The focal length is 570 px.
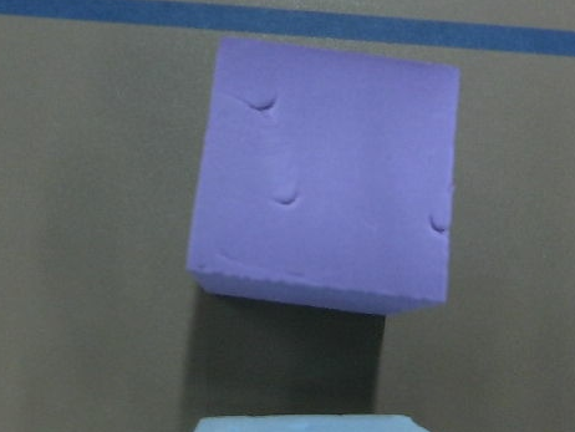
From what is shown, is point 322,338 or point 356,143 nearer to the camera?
point 356,143

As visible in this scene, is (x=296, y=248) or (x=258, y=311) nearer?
(x=296, y=248)

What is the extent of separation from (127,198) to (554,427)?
161mm

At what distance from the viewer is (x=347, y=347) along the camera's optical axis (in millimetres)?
189

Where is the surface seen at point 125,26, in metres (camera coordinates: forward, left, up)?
(0.209, 0.059, 0.068)

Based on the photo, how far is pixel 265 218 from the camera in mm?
135

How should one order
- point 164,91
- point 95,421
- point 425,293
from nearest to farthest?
point 425,293
point 95,421
point 164,91

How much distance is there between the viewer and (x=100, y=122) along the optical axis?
0.20 metres

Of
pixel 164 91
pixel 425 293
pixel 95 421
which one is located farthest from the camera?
pixel 164 91

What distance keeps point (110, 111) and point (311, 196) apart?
9.9 cm

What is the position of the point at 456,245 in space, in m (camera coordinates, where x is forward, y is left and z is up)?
(0.199, -0.058, -0.010)

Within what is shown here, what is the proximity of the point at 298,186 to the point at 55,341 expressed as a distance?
103 millimetres

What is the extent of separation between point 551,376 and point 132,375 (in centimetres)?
13.9

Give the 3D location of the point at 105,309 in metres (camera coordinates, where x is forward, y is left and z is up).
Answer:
(0.187, 0.060, -0.031)

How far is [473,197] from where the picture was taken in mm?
204

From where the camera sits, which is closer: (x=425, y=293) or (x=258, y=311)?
(x=425, y=293)

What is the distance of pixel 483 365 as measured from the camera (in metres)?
0.19

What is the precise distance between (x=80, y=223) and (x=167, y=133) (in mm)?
43

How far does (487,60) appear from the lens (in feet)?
0.71

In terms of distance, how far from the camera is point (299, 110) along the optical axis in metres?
0.14

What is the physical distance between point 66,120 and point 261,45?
9.0 centimetres

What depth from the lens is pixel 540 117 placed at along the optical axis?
21.2cm

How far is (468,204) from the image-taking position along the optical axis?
0.20m
